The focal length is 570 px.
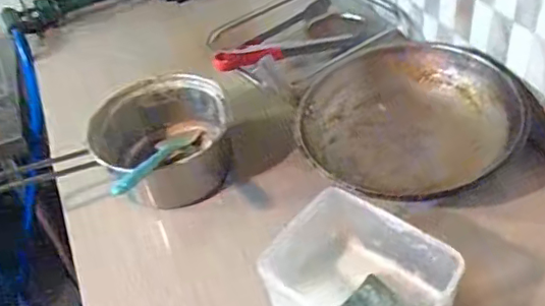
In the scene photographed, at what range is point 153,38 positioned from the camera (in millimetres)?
1074

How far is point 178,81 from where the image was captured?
0.80 metres

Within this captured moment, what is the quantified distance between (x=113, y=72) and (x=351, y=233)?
683 mm

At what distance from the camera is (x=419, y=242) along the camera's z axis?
550 millimetres

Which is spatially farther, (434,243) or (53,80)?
(53,80)

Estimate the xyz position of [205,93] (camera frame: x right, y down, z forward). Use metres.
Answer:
(-0.094, -0.085, 0.814)

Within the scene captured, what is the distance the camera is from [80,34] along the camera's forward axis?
110.1 cm

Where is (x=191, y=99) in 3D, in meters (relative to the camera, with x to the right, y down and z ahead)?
(-0.114, -0.077, 0.819)

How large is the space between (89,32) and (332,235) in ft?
2.28

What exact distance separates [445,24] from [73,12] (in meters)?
0.69

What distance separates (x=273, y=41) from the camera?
907 mm

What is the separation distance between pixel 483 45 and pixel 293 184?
31.5 centimetres

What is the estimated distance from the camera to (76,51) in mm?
1115

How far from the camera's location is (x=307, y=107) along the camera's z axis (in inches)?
29.82

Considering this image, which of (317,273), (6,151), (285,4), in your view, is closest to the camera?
(317,273)

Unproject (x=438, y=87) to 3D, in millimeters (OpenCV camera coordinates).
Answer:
(230, -90, 771)

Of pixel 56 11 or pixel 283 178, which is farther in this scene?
pixel 56 11

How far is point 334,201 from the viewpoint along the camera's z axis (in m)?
0.60

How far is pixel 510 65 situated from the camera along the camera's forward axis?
27.81 inches

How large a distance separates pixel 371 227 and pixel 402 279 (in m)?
0.07

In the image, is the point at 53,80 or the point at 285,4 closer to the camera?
the point at 285,4

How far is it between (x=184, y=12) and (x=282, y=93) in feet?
1.04

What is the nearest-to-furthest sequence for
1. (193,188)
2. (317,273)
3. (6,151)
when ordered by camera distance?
(317,273), (193,188), (6,151)
